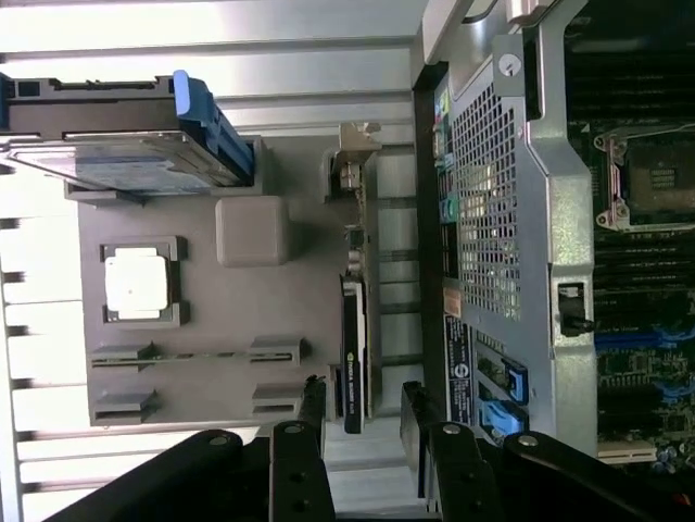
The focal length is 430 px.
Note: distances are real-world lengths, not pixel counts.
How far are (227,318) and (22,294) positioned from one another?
0.155 m

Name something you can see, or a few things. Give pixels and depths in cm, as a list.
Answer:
- gpu (355, 326): 24.3 cm

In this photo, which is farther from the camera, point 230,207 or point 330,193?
point 330,193

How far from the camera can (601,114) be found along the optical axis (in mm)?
305

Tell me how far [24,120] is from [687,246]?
0.404 meters

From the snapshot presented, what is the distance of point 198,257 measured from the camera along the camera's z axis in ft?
1.024

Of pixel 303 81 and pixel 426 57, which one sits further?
pixel 303 81

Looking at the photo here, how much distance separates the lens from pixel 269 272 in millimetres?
315

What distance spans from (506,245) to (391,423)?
19.0 cm

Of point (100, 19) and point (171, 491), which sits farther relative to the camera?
point (100, 19)

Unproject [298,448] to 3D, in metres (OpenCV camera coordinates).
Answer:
(-0.011, 0.040, 0.093)

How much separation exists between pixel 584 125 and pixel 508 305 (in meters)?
0.189

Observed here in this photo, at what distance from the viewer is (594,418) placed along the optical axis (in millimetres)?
159

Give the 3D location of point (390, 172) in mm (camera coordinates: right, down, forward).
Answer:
(33, -70, 321)

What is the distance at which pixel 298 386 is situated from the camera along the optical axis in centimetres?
31.6

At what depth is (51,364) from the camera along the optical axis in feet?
1.040

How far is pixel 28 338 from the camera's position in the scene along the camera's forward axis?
31.6cm

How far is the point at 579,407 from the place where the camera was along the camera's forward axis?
15.8 cm
